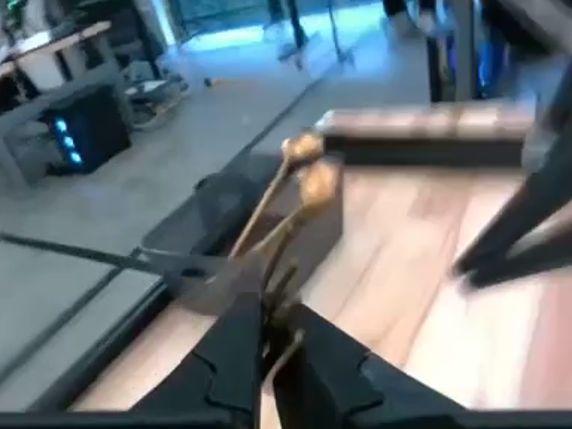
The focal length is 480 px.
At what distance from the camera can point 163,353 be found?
440 mm

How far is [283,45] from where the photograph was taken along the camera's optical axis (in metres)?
4.646

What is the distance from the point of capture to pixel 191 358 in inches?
2.81

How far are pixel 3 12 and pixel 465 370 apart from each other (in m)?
3.877

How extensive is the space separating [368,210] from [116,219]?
7.517 ft

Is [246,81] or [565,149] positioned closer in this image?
[565,149]

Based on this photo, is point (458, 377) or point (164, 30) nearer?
point (458, 377)

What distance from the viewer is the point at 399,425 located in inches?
1.89

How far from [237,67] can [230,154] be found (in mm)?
1825

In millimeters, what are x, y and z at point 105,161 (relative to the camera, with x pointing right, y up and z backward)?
(-1318, 387, -3382)

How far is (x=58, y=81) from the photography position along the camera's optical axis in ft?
11.643

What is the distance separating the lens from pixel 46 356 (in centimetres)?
176.1

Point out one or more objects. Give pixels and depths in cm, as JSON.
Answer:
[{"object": "dark grey bin", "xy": [239, 234], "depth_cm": 55.6}]

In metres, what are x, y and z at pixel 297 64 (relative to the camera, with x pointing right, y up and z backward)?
(0.078, 1.283, -4.233)

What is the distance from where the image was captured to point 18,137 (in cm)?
326.4

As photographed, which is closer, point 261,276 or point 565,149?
point 565,149

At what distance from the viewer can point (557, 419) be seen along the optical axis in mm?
38

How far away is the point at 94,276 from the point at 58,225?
75.5 centimetres
